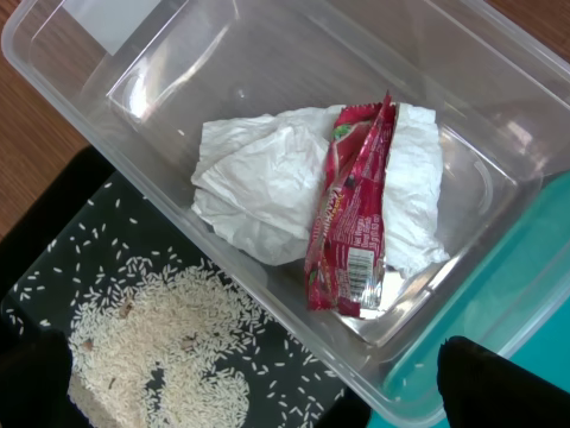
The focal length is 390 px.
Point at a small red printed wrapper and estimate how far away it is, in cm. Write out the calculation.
Position in the image: (346, 245)
Edges: (340, 313), (357, 106)
Apparent size = sqrt((357 - 340)^2 + (313 - 106)^2) = 208 px
True size ≈ 12.9 cm
Distance = focal length * true size / apparent size = 390 * 12.9 / 208 = 24.2 cm
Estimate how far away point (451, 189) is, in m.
0.279
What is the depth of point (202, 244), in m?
0.206
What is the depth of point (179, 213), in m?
0.208
